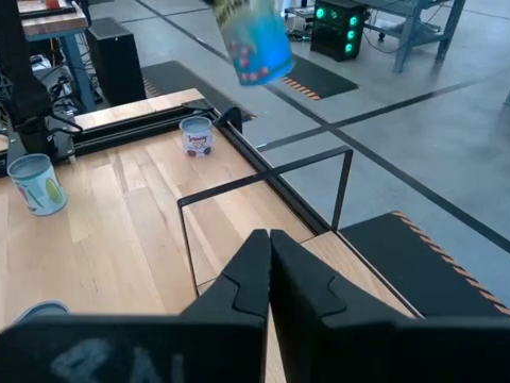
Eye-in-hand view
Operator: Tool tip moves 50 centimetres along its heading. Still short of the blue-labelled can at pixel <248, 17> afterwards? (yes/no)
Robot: no
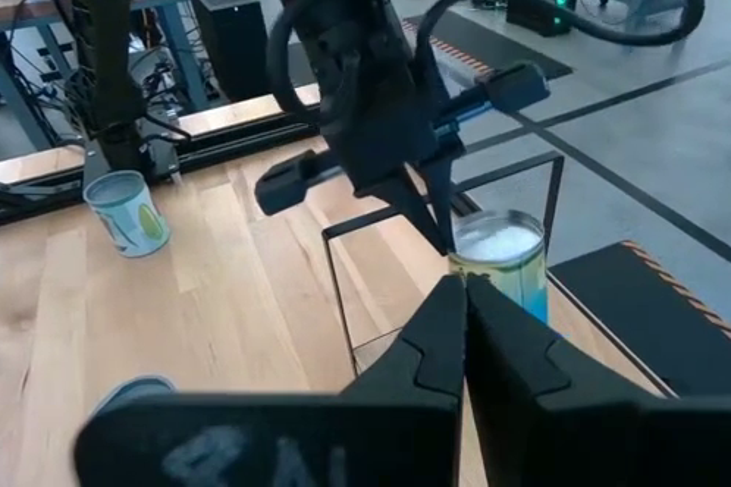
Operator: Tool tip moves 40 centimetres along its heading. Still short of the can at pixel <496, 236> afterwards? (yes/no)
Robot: no
